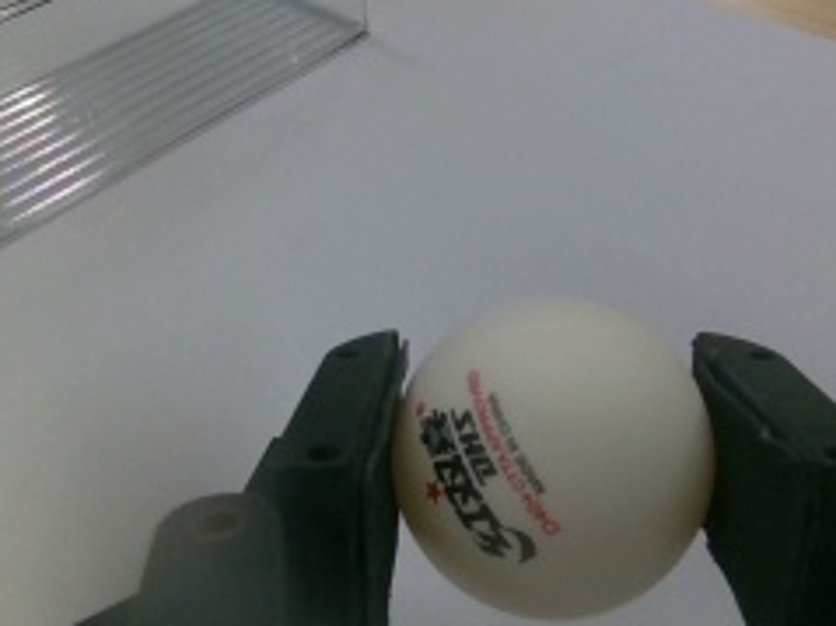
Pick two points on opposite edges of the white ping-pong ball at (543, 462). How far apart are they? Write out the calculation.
Physical size ≈ 3.5 cm
Endpoints: (405, 508), (704, 409)
Size in pixels = √((704 − 405)² + (508 − 409)²) = 315 px
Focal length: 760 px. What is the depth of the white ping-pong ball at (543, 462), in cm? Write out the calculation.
Distance from the camera = focal length × physical size ÷ size in pixels = 760 × 3.5 ÷ 315 = 8.4 cm
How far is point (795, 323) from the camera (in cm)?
23.3
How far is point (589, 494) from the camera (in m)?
0.078
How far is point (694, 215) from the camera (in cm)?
26.6
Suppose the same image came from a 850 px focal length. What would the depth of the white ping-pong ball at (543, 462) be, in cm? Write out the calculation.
Distance from the camera = focal length × physical size ÷ size in pixels = 850 × 3.5 ÷ 315 = 9.4 cm
